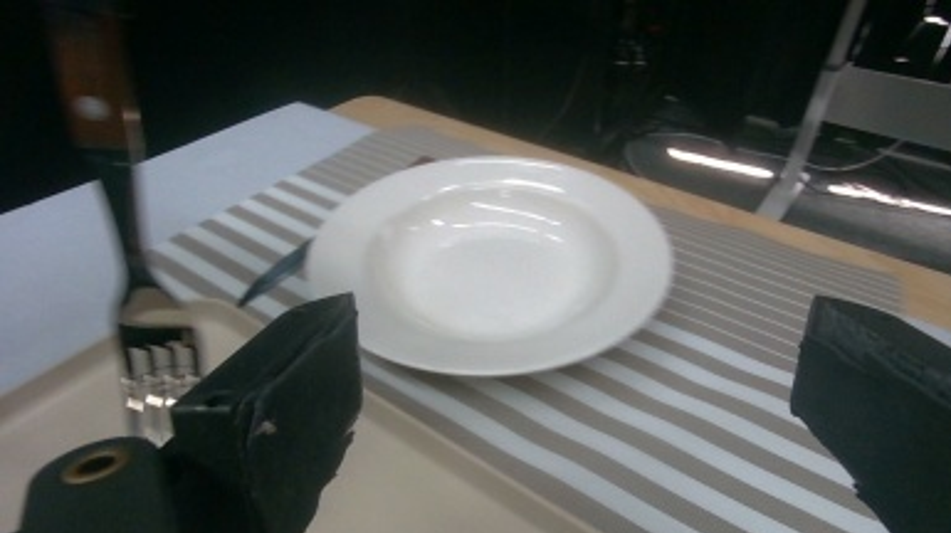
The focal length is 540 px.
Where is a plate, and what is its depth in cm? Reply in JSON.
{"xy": [500, 255], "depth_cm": 36.0}
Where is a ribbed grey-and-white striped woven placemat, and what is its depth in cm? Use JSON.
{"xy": [653, 437], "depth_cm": 26.1}
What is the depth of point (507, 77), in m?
1.482
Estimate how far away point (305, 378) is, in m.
0.072
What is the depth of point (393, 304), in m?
0.308
